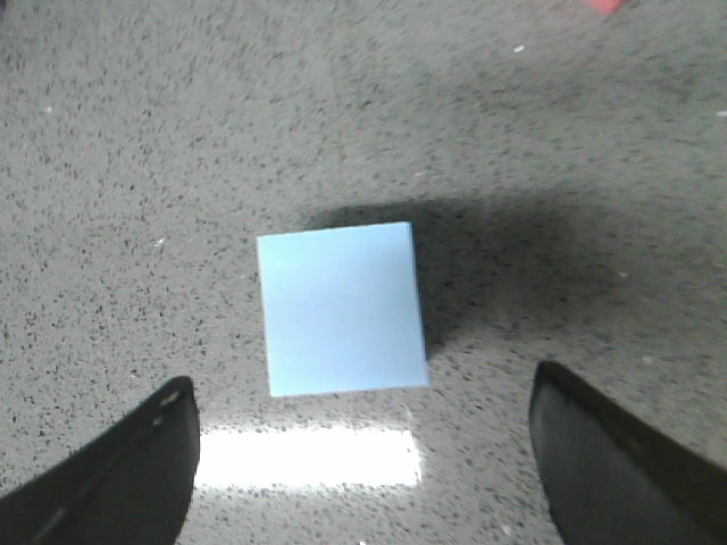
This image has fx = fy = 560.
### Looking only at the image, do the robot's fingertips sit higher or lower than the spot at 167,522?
Higher

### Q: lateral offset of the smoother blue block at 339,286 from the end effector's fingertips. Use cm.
Left by 1.2 cm

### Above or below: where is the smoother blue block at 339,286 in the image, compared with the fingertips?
Above

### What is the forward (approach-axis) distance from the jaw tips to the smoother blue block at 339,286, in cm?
Approximately 9.8 cm

